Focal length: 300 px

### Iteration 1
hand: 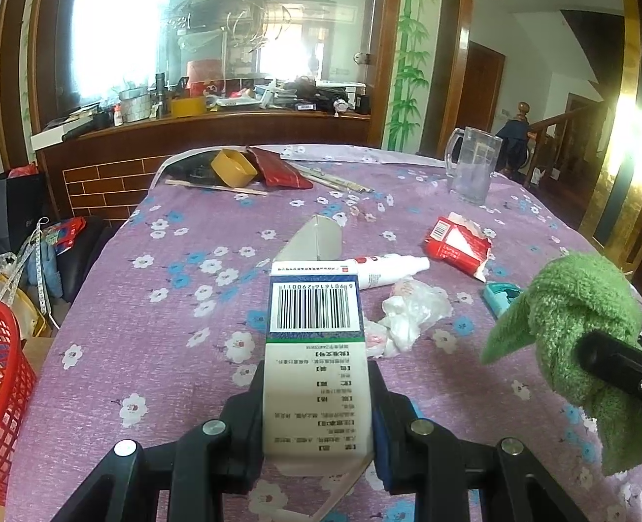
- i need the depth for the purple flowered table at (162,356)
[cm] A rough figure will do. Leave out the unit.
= 20
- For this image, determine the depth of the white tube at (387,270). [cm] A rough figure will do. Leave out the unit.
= 29
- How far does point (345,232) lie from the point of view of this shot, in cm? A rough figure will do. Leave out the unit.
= 39
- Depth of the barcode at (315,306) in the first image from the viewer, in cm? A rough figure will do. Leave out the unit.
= 11
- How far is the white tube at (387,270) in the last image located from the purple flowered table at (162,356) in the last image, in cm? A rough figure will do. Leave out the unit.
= 21

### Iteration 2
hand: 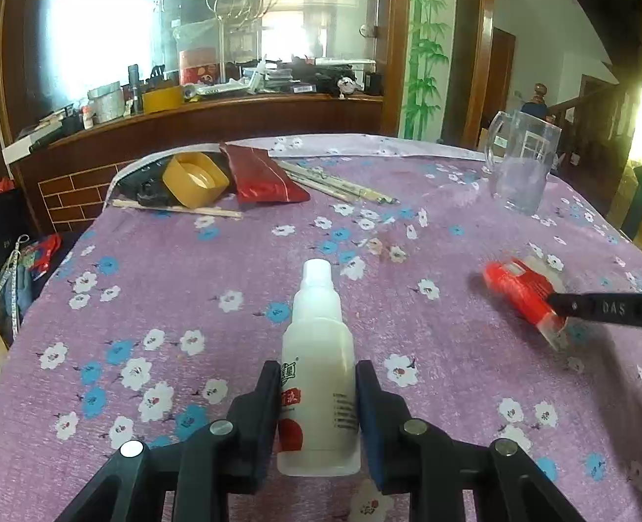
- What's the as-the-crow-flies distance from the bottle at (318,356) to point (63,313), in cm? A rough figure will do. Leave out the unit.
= 23
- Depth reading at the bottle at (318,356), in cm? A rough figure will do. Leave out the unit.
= 11
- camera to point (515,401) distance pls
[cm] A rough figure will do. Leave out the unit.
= 15
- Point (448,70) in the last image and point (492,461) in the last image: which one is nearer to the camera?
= point (492,461) in the last image

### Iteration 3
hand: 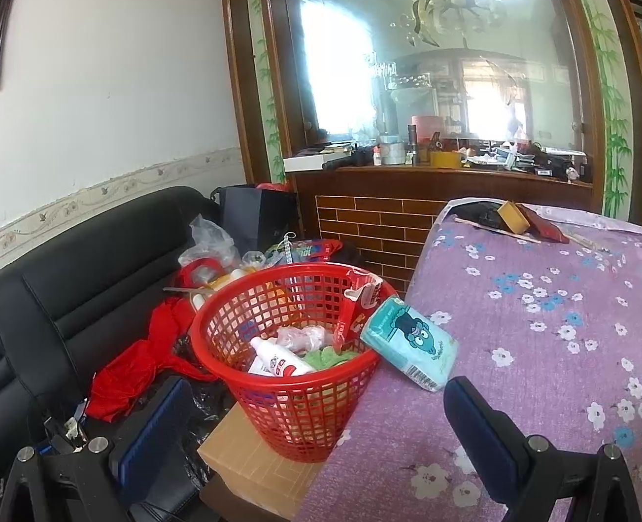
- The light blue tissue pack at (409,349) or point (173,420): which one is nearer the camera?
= point (173,420)
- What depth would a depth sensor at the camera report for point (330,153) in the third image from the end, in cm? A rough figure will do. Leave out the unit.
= 69
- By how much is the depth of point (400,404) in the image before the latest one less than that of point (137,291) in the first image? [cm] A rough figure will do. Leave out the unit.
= 17
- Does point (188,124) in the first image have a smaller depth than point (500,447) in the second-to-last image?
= nope
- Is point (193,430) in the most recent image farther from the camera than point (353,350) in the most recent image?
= yep
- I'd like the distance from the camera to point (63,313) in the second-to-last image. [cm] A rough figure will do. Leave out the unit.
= 19
